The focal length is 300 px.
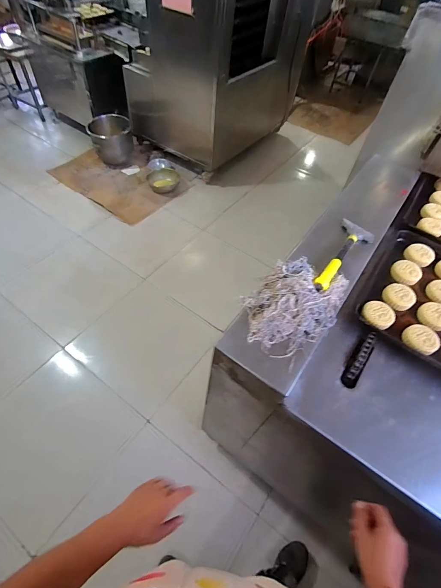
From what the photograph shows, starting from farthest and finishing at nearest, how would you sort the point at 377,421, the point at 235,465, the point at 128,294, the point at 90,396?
the point at 128,294
the point at 90,396
the point at 235,465
the point at 377,421

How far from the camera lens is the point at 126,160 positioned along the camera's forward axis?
2.504 meters

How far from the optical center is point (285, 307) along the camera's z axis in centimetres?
64.8

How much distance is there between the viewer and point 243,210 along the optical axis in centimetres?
220.6

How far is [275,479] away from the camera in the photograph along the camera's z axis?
1227 mm

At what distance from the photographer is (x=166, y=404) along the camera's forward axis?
1.399 m

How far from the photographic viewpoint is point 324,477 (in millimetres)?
1158

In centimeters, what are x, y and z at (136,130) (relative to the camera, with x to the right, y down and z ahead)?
(-70.5, -136.0, 254.1)

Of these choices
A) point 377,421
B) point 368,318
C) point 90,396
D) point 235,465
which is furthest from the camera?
point 90,396

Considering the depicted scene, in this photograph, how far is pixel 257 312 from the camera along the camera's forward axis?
0.669 meters

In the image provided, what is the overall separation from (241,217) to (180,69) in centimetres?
102.5

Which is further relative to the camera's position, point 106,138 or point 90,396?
point 106,138

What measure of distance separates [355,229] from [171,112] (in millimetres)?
2015

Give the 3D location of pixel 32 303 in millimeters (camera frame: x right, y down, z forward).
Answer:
(-1117, 59, 1744)

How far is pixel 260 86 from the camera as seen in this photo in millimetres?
2335

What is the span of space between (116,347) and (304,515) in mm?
1152

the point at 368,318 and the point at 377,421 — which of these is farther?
the point at 368,318

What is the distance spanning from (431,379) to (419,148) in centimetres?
81.0

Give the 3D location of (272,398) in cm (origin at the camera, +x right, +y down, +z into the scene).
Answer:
(11.0, 22.3, 62.4)

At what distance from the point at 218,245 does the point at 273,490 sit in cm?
152.2

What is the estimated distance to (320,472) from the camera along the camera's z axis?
1.170m

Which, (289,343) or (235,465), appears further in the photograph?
(235,465)

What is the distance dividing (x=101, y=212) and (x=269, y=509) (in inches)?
79.28
